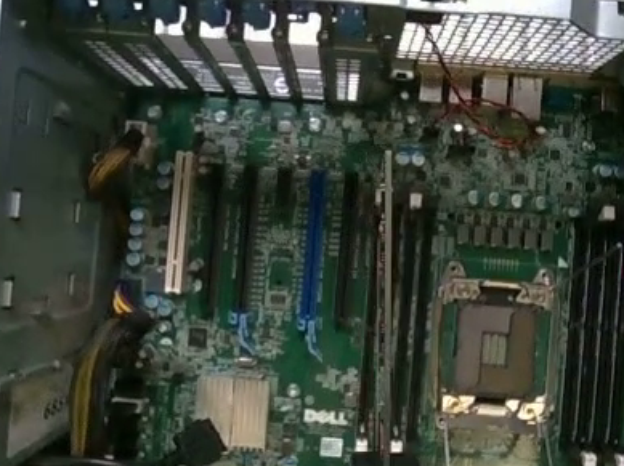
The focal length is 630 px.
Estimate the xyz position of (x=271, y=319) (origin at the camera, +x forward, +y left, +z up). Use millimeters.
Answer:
(394, 25, -54)

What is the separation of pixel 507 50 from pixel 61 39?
0.223 metres

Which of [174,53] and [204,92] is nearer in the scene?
[174,53]

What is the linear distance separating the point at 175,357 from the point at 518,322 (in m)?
0.214

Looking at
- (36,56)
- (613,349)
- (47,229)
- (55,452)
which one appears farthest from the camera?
(613,349)

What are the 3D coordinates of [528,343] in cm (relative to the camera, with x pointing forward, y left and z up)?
(38.6, -13.4, -6.9)

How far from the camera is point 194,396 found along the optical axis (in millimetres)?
394

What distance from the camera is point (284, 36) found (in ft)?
0.942

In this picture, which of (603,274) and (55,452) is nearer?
(55,452)

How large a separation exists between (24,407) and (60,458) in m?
0.032

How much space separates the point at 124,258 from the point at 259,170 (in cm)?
10.2

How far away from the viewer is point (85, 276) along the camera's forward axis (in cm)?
35.7

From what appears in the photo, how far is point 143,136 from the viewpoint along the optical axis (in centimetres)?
35.4

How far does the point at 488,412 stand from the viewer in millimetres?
382

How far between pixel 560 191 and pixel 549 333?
8.9 cm

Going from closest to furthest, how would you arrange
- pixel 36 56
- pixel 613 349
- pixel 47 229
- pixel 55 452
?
pixel 36 56, pixel 47 229, pixel 55 452, pixel 613 349

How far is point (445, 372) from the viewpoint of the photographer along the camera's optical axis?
0.387 metres

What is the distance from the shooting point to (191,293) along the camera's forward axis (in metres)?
0.396

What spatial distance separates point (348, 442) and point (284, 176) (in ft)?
0.556

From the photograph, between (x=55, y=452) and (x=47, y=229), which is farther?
(x=55, y=452)

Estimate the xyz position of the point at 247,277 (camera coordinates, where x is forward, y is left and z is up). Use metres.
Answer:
(0.387, 0.039, -0.027)

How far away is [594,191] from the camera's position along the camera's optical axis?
387 mm

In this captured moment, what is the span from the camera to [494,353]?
386mm
